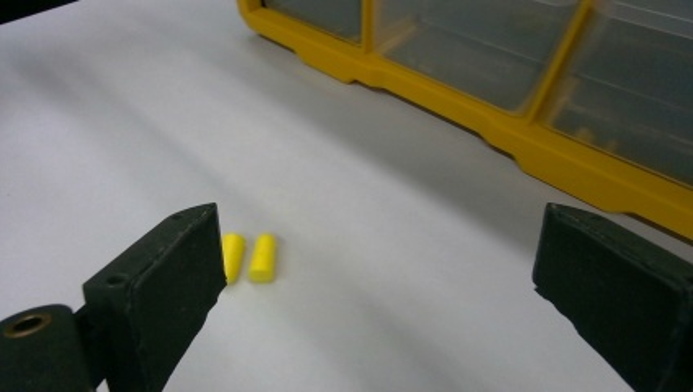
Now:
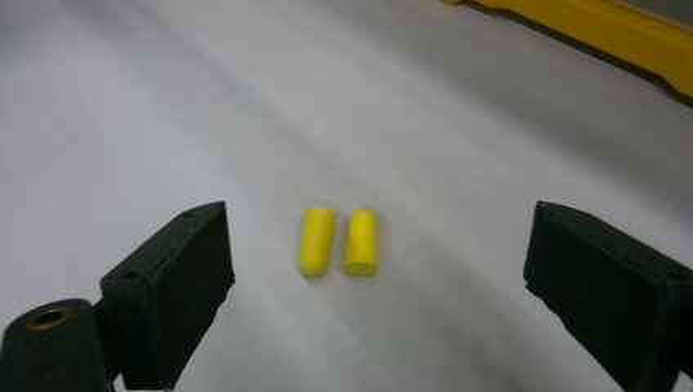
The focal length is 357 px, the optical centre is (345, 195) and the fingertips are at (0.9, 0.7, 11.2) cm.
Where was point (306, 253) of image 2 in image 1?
[225, 268]
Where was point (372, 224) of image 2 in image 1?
[271, 244]
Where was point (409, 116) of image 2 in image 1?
[308, 166]
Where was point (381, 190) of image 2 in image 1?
[282, 220]
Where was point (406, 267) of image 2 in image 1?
[297, 274]
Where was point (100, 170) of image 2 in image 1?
[55, 216]
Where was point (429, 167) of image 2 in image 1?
[320, 202]
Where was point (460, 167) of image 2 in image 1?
[344, 202]
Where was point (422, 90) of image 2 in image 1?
[320, 147]
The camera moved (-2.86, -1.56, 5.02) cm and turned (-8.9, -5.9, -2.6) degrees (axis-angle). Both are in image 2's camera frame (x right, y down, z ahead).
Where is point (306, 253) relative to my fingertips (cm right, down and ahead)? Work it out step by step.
Same point in image 1: (225, 268)
Lens distortion: small
With the camera's turn undone = (225, 268) rotated by (8.9, 5.9, 2.6) degrees = (265, 206)
Parallax in y = 206 - 253 = -47 px
Pixels from centre = 206 - 195 = 11 px
Depth = (focal length × move down - pixels from centre × move ahead) / parallax = (357 × (-1.56) - 11 × 5.02) / (-47) = (-556.92 - 55.22) / (-47) = -612.14 / (-47) = 13.0 cm
Right of the camera = (x - centre x) × depth / focal length = (306 - 345) × 13.0 / 357 = -1.4 cm
Down from the camera = (y - centre y) × depth / focal length = (253 - 195) × 13.0 / 357 = 2.1 cm
From the fingertips = (right, down, depth) - fingertips = (-1.4, 2.1, 13.0) - (0.9, 0.7, 11.2) = (-2.3, 1.4, 1.8) cm
Between the fingers? no
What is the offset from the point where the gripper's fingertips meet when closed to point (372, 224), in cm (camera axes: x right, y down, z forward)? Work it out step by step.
Same point in image 1: (271, 244)
Lens distortion: small
With the camera's turn undone = (271, 244) rotated by (8.9, 5.9, 2.6) degrees = (308, 185)
Parallax in x = 308 - 372 = -64 px
Pixels from centre = 308 - 345 = -37 px
Depth = (focal length × move right - pixels from centre × move ahead) / parallax = (357 × (-2.86) - (-37) × 5.02) / (-64) = (-1021.02 - (-185.74)) / (-64) = -835.28 / (-64) = 13.1 cm
Right of the camera = (x - centre x) × depth / focal length = (372 - 345) × 13.1 / 357 = 1.0 cm
Down from the camera = (y - centre y) × depth / focal length = (224 - 195) × 13.1 / 357 = 1.1 cm
From the fingertips = (right, down, depth) - fingertips = (1.0, 1.1, 13.1) - (0.9, 0.7, 11.2) = (0.1, 0.4, 1.9) cm
Between the fingers? no
